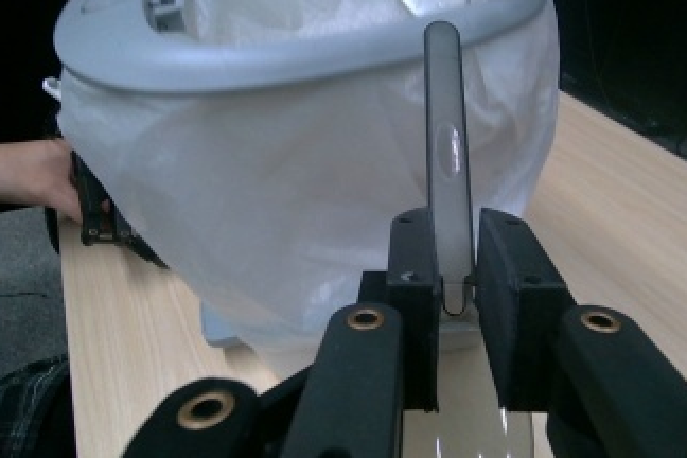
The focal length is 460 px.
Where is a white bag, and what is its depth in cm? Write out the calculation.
Pixel: (310, 202)
Opposite edges: (79, 154), (545, 154)
Size in the image = 545 - 79 = 466 px
Actual size ≈ 19.8 cm
Distance from the camera = focal length · actual size / size in the image = 460 · 19.8 / 466 = 19.5 cm
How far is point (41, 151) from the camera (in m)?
0.39
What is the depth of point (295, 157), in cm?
17.2
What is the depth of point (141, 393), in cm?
32.3
